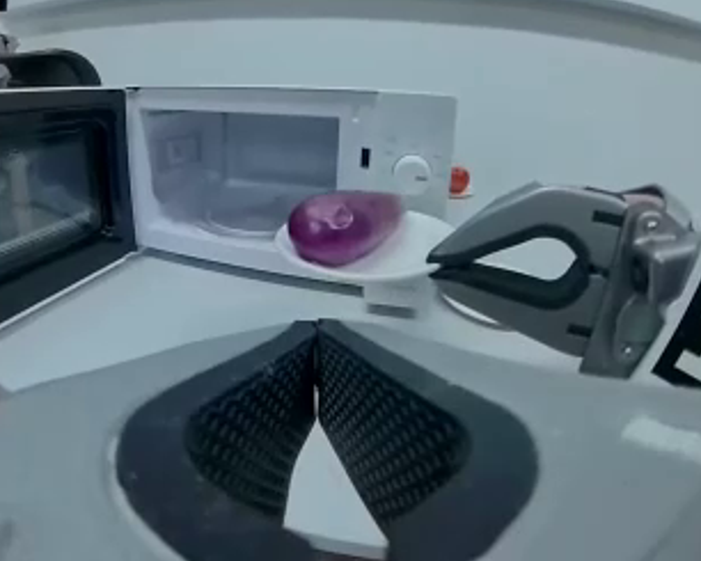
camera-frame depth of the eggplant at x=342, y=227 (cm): 20.3
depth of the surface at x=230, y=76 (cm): 131.2
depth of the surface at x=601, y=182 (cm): 142.8
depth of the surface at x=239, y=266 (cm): 50.2
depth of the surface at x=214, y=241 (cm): 46.1
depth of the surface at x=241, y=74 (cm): 130.4
